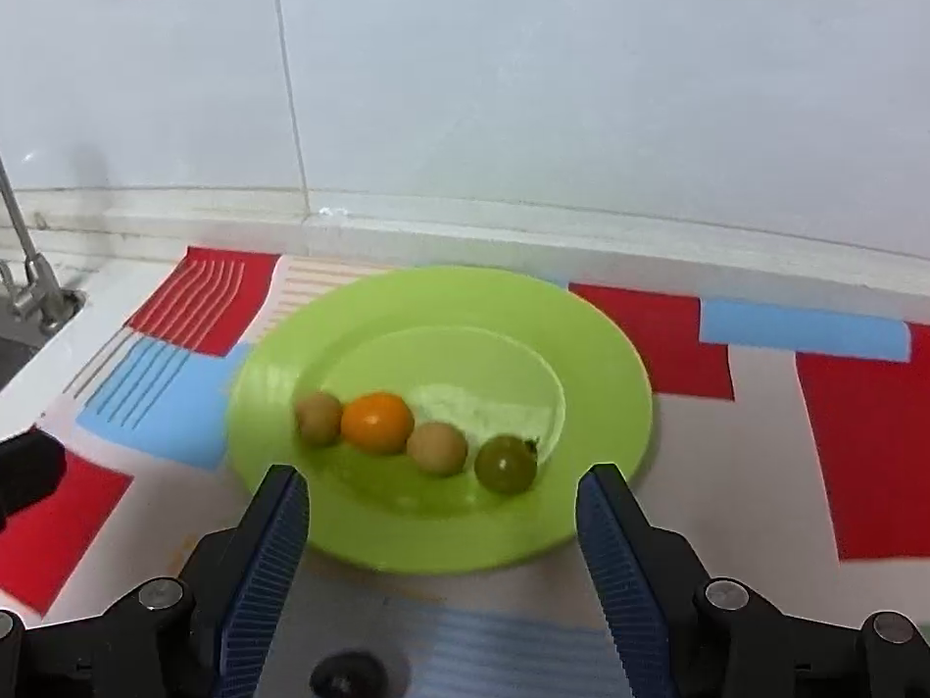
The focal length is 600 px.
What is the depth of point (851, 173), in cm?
30.0
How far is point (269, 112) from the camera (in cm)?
38.2
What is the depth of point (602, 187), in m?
0.357
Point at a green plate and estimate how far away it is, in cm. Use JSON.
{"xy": [615, 386], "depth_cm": 30.3}
